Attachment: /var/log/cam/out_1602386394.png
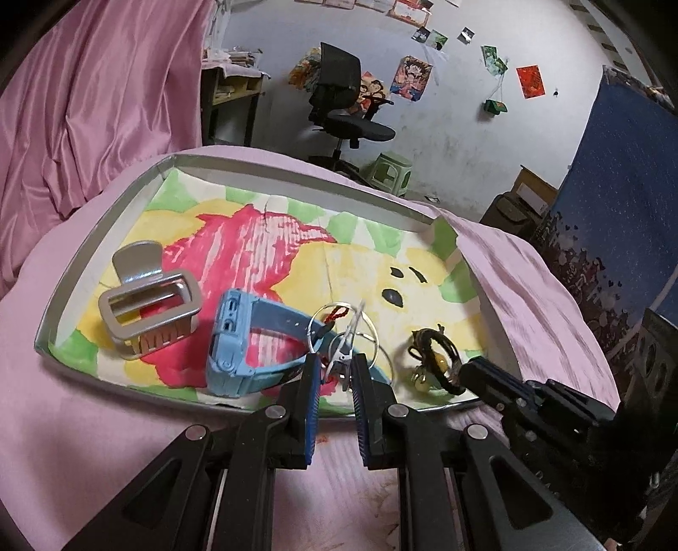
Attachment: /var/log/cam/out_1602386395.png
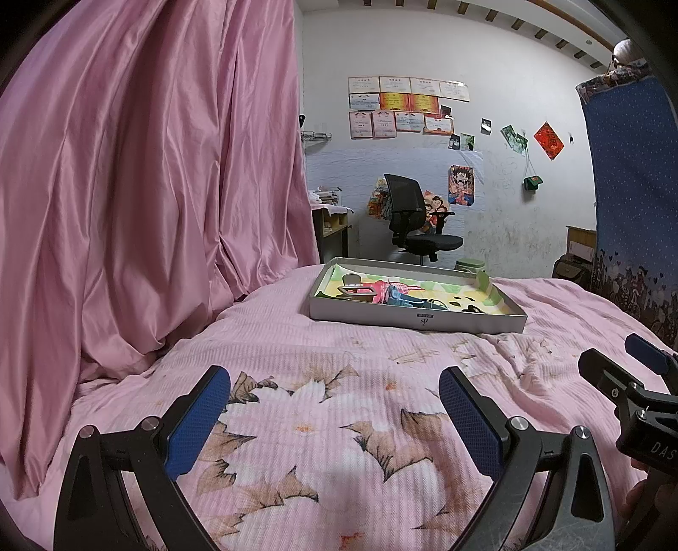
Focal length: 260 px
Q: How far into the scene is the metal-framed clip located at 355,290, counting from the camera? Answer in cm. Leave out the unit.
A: 41
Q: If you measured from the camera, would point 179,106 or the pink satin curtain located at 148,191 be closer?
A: pink satin curtain located at 148,191
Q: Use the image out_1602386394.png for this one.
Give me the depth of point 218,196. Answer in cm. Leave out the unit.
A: 24
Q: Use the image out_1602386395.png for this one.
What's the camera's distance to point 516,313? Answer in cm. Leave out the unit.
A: 36
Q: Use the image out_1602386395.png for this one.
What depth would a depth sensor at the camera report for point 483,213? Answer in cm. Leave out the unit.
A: 199
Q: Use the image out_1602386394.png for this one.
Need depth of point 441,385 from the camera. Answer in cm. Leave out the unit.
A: 15
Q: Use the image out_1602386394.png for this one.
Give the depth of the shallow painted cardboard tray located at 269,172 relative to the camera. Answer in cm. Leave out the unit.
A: 26
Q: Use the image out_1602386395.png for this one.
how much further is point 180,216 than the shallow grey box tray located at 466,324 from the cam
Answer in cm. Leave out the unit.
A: 8
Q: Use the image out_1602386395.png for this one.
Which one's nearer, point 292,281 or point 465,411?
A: point 465,411
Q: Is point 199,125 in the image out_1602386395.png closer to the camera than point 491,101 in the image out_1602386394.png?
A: Yes
